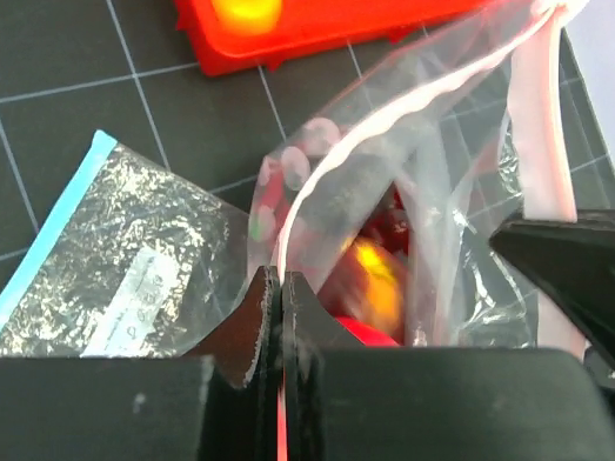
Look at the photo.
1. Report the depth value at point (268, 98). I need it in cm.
around 41.4 centimeters
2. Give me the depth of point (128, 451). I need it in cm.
around 3.0 centimeters
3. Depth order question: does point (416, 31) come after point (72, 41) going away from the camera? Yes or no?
yes
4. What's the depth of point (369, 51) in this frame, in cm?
around 47.0 centimeters
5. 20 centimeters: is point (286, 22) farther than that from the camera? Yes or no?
yes
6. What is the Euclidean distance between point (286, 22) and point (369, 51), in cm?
around 9.5 centimeters
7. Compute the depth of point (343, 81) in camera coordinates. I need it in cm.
around 45.1 centimeters
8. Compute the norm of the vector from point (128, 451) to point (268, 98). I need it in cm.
around 40.7 centimeters
